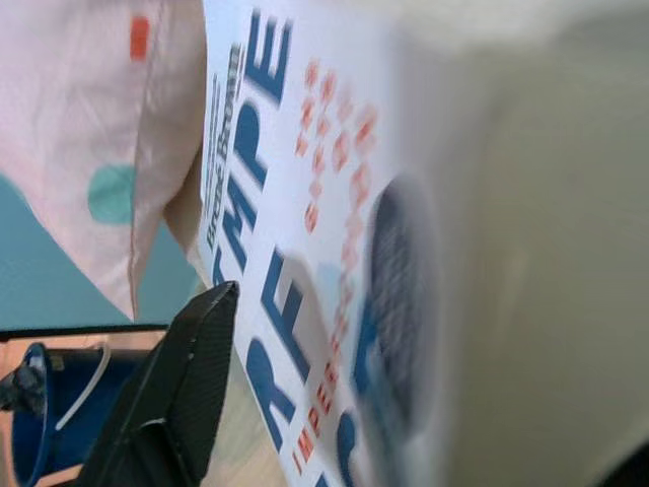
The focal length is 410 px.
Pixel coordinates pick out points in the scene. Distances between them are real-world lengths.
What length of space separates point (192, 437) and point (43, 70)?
189mm

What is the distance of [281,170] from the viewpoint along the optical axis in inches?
4.76

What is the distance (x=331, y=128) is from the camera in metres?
0.10

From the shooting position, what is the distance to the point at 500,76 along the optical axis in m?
0.09

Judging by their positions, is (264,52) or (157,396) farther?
(264,52)

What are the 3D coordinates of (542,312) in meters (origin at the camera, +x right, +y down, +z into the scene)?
(0.050, 0.017, 0.094)

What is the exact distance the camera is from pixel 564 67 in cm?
8.4

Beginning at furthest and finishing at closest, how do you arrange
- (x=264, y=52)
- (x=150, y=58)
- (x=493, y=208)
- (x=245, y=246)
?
(x=150, y=58) > (x=245, y=246) > (x=264, y=52) > (x=493, y=208)

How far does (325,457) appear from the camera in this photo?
118 mm

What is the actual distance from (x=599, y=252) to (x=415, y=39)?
63 mm

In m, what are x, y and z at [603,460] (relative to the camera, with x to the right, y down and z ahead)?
(0.059, 0.047, 0.087)

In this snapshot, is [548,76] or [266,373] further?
[266,373]

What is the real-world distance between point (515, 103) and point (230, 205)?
0.11 m

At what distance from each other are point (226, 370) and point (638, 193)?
0.10 m

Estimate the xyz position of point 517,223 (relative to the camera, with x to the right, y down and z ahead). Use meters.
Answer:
(0.046, -0.004, 0.098)

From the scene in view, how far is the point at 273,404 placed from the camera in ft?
0.46

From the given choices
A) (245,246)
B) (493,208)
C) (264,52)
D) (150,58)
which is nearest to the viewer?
(493,208)

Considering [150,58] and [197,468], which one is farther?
[150,58]

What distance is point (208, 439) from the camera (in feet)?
0.28

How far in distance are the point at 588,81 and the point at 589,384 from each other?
66mm

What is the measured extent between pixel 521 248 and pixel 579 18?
0.05 m

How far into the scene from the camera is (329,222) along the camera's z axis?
0.10m

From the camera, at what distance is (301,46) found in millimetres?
105
